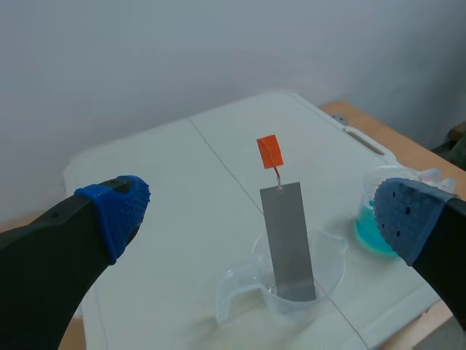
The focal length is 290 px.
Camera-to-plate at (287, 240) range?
0.324 meters.
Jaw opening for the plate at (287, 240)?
0.045 meters.
